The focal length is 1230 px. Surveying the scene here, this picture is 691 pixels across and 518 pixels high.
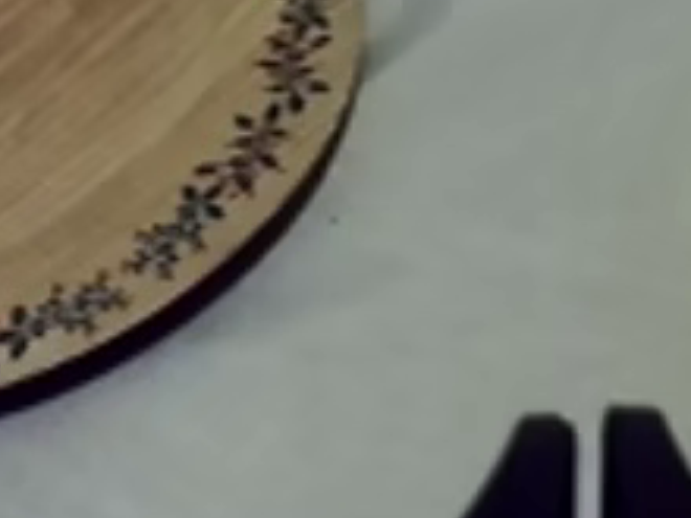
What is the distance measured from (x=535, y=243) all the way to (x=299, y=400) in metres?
0.09

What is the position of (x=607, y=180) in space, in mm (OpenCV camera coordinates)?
(81, -24, 373)

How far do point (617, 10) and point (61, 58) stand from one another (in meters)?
0.20

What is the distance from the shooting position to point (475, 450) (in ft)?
1.03

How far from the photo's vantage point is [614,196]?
0.37 metres

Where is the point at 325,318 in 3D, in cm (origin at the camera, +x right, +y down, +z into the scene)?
(-0.6, 1.6, 34.1)

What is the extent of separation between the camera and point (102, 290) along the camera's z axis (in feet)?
1.09

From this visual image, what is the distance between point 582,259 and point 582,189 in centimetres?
2.9

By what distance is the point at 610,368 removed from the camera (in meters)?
0.33

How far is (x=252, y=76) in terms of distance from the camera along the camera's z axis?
0.39 metres

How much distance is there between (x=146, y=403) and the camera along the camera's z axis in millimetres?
323

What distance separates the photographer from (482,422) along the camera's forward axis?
1.044 ft

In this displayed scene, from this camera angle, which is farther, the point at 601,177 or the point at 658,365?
the point at 601,177

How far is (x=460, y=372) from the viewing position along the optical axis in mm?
329

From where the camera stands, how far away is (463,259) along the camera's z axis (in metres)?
0.35

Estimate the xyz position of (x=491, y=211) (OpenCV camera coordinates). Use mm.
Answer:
(44, -14, 365)

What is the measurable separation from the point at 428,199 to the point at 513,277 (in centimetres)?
3.8

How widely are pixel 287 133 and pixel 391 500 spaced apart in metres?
0.12

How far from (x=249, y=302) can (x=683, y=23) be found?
7.64 inches
